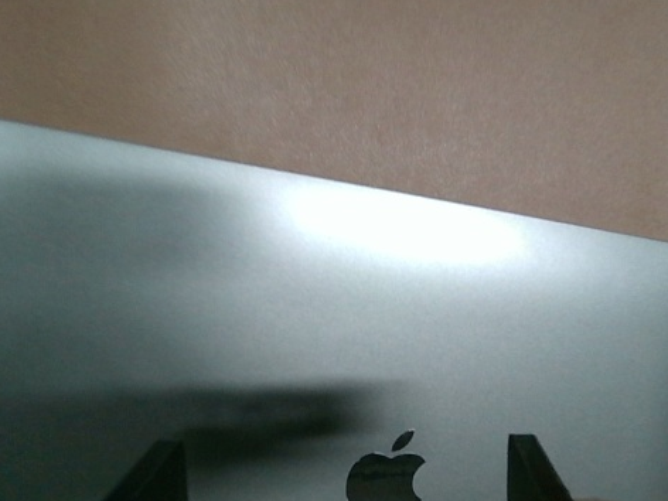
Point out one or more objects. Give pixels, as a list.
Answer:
- dark apple logo (387, 487)

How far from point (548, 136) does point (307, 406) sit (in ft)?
0.45

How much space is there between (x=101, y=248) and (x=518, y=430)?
6.61 inches

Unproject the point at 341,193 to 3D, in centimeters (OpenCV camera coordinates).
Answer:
(0.3, -2.0, 18.9)

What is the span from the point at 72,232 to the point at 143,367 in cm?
4.7

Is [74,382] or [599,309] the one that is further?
[599,309]

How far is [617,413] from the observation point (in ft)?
0.74

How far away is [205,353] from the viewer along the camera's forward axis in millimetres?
185

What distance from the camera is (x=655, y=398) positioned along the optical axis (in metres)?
0.23

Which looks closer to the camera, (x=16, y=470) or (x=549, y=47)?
(x=16, y=470)

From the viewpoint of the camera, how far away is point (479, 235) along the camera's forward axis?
0.20 metres

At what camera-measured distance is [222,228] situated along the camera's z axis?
7.15 inches

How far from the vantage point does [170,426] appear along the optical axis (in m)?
0.18

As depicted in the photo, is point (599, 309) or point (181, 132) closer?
point (181, 132)

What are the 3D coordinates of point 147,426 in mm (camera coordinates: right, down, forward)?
(-60, 57, 184)

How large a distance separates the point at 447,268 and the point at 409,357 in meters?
0.04

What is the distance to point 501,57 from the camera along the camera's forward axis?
201 millimetres

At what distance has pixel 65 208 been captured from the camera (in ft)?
0.56
